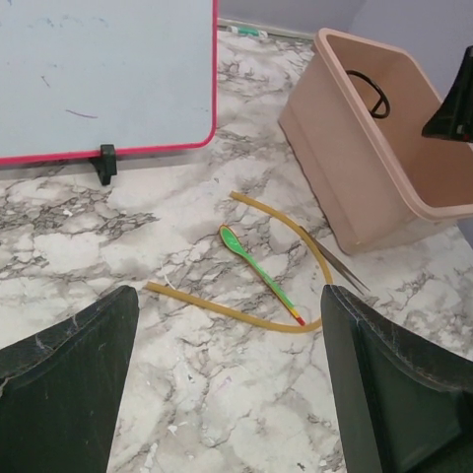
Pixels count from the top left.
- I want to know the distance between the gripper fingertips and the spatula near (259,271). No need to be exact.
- Roughly 335 millimetres
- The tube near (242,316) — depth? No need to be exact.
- Roughly 445 millimetres
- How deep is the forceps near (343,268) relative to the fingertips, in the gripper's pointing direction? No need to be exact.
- Roughly 246 millimetres
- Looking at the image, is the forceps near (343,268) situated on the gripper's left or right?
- Right
